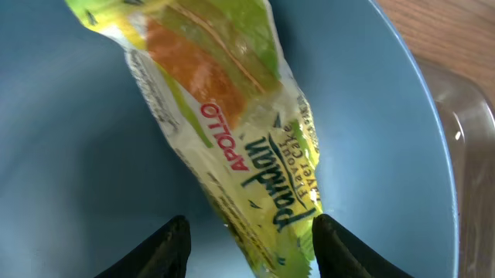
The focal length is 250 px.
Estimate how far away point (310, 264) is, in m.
0.104
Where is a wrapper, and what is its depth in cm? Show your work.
Location: (226, 100)
Edge pixels: (172, 147), (288, 68)
Span in the image = √((288 - 172)² + (147 - 68)²) = 140 px
Real span ≈ 5.2 cm
Depth = focal length × real span / span in the image = 250 × 5.2 / 140 = 9.3 cm
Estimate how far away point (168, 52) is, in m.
0.085
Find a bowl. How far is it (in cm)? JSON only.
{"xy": [98, 182], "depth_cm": 9.5}
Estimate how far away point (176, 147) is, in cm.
9.4
